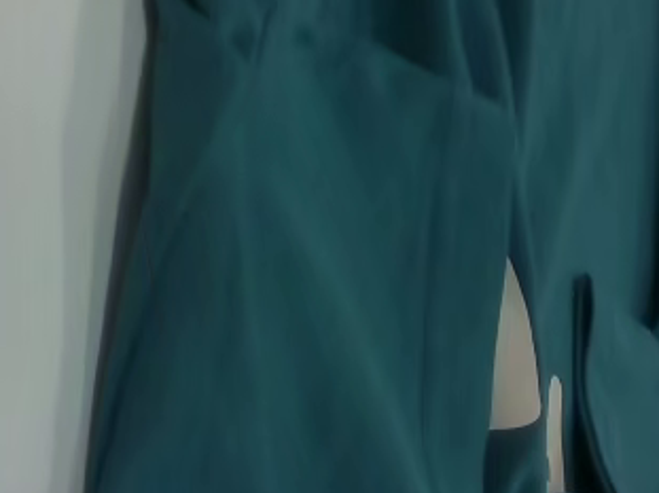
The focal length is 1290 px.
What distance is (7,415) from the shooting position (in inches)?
7.07

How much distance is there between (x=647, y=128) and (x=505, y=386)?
11.68 inches

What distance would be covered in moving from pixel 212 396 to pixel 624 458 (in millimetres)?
259

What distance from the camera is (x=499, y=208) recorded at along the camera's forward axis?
12.08 inches

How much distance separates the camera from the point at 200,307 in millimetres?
210

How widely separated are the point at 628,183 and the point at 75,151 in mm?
365

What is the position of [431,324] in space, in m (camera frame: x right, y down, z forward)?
(0.023, 0.018, 0.289)

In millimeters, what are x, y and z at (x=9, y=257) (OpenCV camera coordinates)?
(-47, 2, 186)

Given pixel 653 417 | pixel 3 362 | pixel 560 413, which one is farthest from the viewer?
pixel 653 417

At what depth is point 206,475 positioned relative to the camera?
0.661 ft

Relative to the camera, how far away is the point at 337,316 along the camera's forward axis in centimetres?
24.0

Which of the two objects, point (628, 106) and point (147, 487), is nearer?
point (147, 487)

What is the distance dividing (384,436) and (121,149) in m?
0.072

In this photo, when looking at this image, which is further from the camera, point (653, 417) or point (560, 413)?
point (653, 417)

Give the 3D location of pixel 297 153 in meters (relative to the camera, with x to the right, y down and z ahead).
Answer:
(-0.006, -0.018, 0.250)

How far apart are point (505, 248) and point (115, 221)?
0.404ft

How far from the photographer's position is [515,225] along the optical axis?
35.1cm

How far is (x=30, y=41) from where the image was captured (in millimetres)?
201

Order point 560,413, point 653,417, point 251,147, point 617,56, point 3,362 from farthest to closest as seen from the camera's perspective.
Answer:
point 617,56, point 653,417, point 560,413, point 251,147, point 3,362

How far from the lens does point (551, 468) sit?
38.5 centimetres

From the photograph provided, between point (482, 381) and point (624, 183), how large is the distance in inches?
9.73

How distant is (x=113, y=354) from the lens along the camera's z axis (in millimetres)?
200

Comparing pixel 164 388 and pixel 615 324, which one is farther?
pixel 615 324
